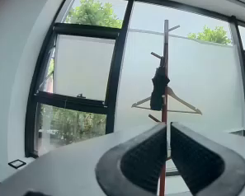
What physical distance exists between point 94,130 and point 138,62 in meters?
0.878

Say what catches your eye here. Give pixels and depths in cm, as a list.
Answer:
- umbrella [160,87]: 65.8 cm

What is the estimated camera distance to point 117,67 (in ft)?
4.165

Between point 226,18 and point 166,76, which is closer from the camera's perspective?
point 166,76

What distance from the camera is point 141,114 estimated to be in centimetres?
132.9

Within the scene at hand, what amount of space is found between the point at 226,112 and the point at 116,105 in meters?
1.305

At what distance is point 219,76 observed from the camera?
1.242 m

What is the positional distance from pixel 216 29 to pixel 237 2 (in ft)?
1.843

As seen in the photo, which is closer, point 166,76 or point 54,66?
point 166,76

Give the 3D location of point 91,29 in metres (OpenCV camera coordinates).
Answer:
(-0.405, -0.759, 1.341)

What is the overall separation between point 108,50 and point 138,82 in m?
0.529

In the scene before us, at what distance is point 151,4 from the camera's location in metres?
1.374

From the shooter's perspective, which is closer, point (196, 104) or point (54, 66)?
point (196, 104)

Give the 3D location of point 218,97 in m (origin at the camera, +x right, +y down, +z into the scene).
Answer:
(1.128, 0.064, 1.239)

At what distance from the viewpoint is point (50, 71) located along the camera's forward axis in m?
1.513

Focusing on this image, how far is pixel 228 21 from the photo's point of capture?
1211 millimetres

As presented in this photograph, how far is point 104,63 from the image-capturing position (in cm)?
143.7

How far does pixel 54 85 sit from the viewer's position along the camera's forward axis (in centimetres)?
150.8
